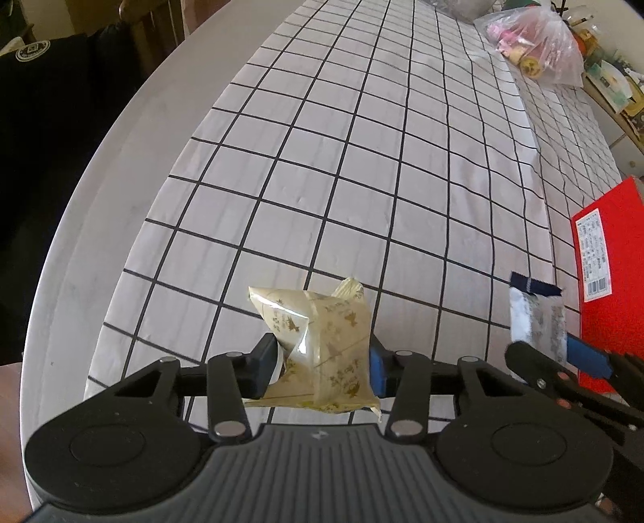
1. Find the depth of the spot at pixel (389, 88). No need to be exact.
11 in
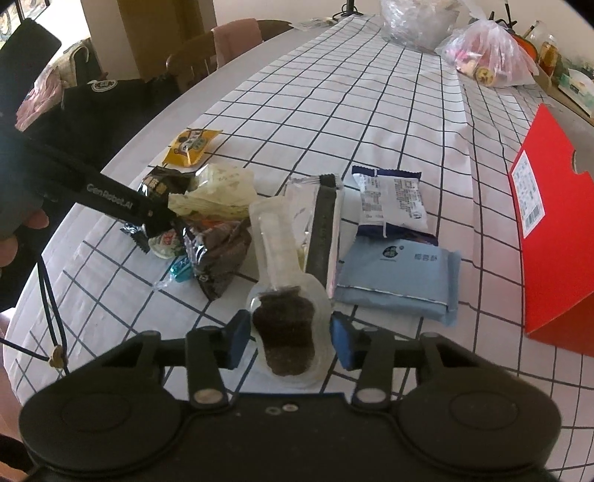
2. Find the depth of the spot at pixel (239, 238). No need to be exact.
7 in
